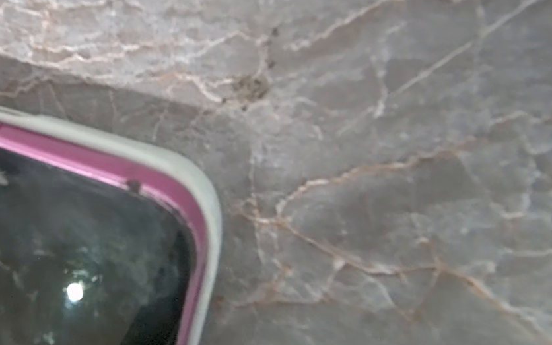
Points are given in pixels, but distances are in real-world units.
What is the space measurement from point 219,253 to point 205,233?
13 mm

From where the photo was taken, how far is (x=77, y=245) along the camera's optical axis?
8.4 centimetres

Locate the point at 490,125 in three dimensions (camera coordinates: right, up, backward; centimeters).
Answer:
(3.3, 0.8, -8.6)

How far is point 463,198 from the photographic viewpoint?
0.293ft

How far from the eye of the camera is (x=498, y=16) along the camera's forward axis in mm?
81

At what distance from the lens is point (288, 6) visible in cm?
8.0

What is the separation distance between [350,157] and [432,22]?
0.080 ft

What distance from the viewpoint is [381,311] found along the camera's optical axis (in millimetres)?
96

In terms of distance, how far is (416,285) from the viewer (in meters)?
0.09

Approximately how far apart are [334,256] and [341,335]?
1.6 cm

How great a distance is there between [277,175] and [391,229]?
0.87 inches

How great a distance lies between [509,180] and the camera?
88 millimetres

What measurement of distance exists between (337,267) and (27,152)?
0.206 ft

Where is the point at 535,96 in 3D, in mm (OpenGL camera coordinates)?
(39, 12, -84)

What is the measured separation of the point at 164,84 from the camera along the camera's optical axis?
0.08 m

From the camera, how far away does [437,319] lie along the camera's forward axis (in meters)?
0.10

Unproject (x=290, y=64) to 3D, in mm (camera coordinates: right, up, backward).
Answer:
(2, 18, -83)

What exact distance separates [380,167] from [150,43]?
0.05m
